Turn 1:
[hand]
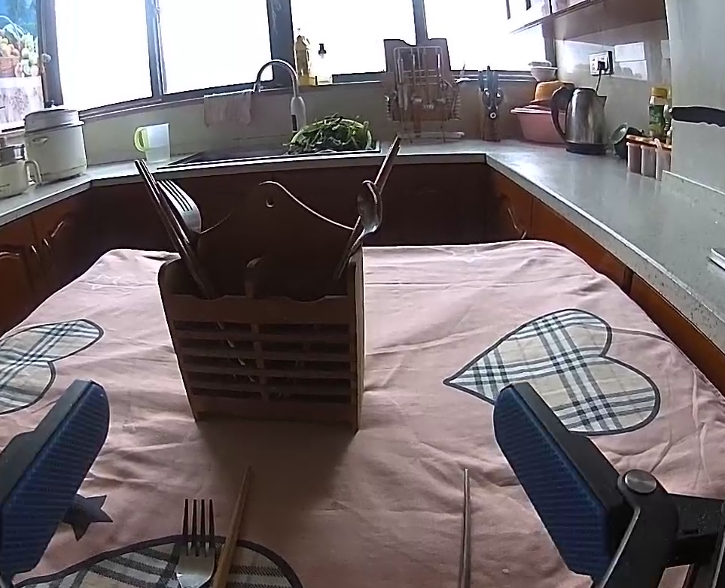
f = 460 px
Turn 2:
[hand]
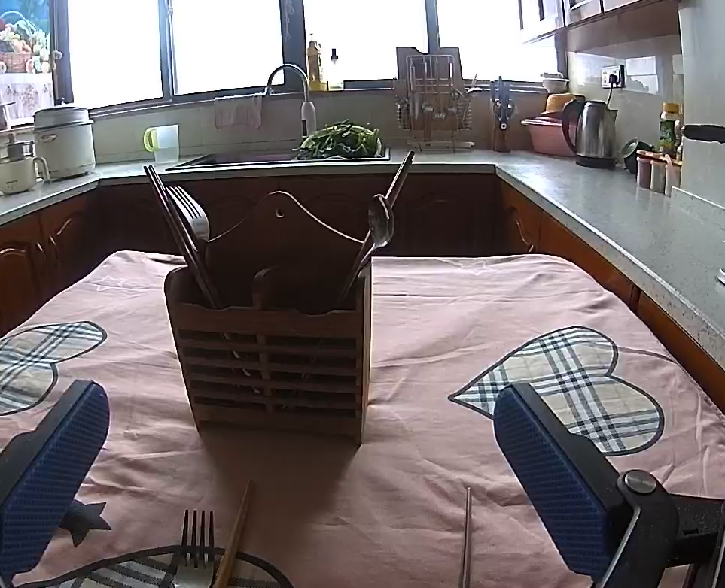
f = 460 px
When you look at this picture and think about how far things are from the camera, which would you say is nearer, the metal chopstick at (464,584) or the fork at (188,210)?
The metal chopstick
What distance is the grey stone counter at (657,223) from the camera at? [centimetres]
~73.5 centimetres
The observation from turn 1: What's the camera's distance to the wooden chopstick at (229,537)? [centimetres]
~25.3 centimetres
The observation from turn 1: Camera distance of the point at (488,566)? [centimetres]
~23.3 centimetres
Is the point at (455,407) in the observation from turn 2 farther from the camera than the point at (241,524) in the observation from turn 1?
Yes
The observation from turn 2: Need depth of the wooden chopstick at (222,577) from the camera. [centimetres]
~23.1 centimetres
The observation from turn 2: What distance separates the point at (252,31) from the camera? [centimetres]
~197.3 centimetres
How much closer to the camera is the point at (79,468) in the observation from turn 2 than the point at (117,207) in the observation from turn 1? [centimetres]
144.9 centimetres
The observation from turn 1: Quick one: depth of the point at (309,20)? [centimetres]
~193.6 centimetres
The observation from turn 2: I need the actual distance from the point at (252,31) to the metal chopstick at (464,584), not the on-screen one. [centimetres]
~234.9 centimetres
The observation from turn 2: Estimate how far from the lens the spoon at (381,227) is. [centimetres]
~32.0 centimetres
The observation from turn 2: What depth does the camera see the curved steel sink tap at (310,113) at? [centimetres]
~179.9 centimetres
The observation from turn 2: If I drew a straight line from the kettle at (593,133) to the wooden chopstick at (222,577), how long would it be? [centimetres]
~159.8 centimetres
